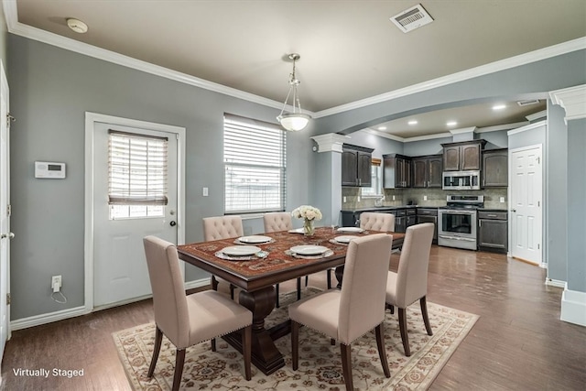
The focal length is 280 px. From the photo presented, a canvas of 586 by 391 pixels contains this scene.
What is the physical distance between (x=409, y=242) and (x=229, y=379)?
159cm

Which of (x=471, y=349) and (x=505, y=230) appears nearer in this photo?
(x=471, y=349)

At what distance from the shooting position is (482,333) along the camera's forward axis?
2496 millimetres

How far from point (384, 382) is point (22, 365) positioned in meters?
2.53

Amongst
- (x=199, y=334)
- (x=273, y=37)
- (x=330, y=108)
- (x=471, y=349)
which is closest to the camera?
(x=199, y=334)

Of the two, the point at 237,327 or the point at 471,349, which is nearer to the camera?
the point at 237,327

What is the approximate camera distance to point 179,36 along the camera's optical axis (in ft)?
8.79

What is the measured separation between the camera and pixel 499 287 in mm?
3705

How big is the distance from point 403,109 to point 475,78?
893 mm

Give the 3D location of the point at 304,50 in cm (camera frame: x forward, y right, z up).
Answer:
(294, 12, 151)

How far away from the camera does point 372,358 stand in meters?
2.11

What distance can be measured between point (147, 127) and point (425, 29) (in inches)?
121

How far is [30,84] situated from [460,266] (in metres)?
6.12

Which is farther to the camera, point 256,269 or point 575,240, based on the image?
point 575,240

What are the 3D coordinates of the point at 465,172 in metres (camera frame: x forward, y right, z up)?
(6.35, 3.89, 0.52)

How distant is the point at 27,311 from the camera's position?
2566mm

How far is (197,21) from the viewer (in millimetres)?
2463

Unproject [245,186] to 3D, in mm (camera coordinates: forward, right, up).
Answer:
(4277, -717, 139)

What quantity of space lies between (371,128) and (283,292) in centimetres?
447

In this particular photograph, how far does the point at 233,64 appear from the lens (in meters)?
3.27

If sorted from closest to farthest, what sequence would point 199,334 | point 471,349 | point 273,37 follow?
point 199,334
point 471,349
point 273,37

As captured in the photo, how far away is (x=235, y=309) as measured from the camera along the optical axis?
74.7 inches

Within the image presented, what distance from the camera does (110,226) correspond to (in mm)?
3057
